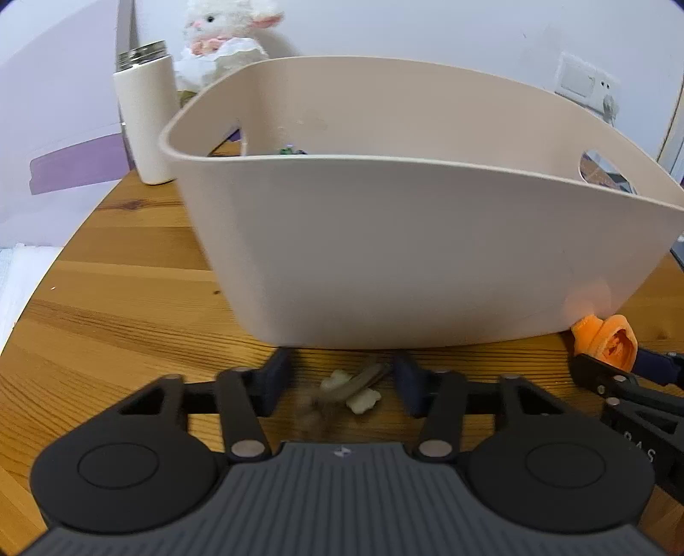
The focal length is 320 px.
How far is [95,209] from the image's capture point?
0.27 metres

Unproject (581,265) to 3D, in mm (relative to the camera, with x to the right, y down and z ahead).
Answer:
(103, -6, 110)

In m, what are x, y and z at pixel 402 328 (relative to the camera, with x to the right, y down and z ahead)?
(0.028, 0.022, 0.145)

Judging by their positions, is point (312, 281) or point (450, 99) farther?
point (450, 99)

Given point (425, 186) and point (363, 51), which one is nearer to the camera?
point (425, 186)

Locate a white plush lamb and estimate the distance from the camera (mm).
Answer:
[223, 37], 326 mm

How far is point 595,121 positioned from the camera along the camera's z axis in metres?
0.19

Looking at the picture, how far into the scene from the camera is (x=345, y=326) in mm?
143

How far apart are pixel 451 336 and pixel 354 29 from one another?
0.50 metres

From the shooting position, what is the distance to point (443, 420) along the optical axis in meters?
0.07

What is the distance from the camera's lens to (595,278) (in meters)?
0.12

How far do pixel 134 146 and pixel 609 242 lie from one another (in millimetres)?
393

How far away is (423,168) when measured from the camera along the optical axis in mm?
77

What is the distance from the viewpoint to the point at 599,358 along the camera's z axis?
0.14 m

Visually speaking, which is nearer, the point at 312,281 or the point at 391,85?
the point at 312,281

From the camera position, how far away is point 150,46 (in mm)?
205

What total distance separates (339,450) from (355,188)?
0.07 meters

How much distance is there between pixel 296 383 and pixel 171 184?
265 mm

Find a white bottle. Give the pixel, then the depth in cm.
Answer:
[145,115], 23.9 cm
